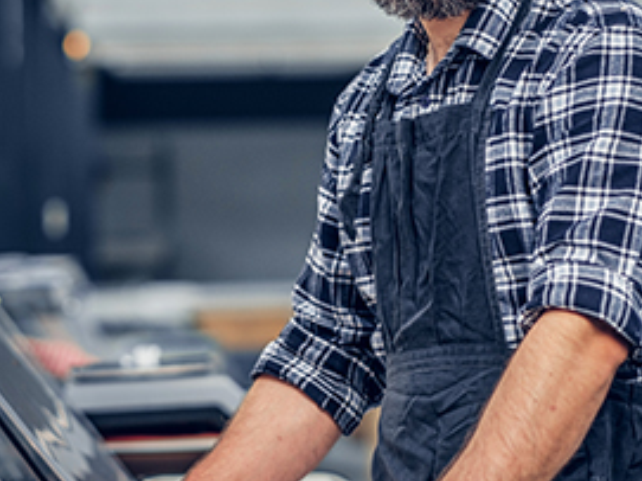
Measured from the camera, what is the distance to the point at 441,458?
5.51ft

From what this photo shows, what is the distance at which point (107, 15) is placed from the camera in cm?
1229

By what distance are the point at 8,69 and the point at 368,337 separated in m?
6.71

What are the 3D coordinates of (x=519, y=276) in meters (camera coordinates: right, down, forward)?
(0.23, 0.04, 1.68)

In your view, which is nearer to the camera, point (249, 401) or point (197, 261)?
point (249, 401)

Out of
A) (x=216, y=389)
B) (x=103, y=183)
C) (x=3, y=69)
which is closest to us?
(x=216, y=389)

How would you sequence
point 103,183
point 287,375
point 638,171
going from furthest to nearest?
point 103,183 > point 287,375 > point 638,171

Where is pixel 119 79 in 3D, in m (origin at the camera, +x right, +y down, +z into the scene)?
(-2.13, -1.71, 15.45)

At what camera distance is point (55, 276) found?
4.73 meters

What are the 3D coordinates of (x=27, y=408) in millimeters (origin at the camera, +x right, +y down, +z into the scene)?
(-425, 243, 2126)

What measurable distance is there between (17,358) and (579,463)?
1015mm

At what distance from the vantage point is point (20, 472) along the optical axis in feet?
6.38

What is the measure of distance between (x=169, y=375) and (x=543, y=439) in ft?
5.91

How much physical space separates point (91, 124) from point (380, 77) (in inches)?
506

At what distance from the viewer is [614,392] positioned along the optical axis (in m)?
1.66

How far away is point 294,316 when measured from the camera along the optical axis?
6.61ft

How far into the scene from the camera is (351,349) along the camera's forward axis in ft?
6.54

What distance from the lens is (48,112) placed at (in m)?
10.7

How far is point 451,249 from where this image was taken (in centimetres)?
172

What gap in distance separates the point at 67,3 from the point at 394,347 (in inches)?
394

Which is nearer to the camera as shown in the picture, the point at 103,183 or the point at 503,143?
the point at 503,143

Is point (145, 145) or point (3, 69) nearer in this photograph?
point (3, 69)

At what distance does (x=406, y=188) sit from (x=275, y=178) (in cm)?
1452
